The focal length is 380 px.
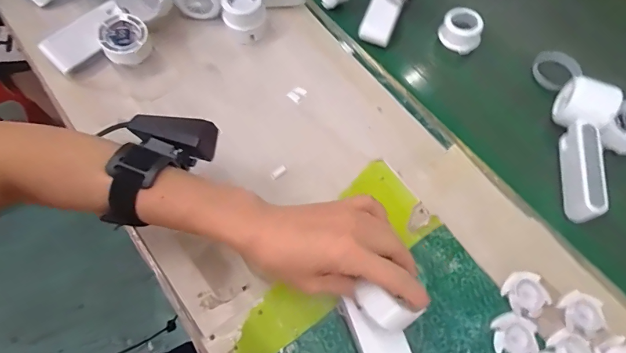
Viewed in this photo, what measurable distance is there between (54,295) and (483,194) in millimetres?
1100

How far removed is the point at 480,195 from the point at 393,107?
0.142 meters

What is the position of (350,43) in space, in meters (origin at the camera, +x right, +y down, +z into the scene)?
(0.049, -0.173, 0.498)

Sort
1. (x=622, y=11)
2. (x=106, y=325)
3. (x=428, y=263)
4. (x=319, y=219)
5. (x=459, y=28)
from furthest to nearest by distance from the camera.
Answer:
(x=106, y=325) → (x=622, y=11) → (x=459, y=28) → (x=428, y=263) → (x=319, y=219)

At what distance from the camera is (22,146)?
27.7 centimetres

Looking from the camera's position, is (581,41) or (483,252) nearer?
(483,252)

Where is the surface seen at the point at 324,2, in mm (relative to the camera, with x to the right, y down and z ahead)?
(16, -246, 539)

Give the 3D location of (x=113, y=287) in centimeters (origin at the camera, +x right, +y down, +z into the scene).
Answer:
(-52.3, 29.2, 102.4)

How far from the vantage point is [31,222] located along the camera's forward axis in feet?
3.375

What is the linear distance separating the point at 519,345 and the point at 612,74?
50.2cm

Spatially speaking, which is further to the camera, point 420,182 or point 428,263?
point 420,182

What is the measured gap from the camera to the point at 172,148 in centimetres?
31.5

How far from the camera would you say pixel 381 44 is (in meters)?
0.504

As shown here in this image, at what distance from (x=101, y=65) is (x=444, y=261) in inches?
17.78

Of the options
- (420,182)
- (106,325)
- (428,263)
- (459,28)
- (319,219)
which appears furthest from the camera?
(106,325)

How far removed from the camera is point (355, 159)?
43.0 centimetres

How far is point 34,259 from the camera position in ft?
3.389

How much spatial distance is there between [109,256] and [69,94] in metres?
0.687

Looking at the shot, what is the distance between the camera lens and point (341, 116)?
454mm

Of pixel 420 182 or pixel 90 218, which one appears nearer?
pixel 420 182

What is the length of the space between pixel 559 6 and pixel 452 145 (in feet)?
1.259

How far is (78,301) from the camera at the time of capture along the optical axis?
102.5 cm

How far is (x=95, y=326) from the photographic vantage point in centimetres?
101.0
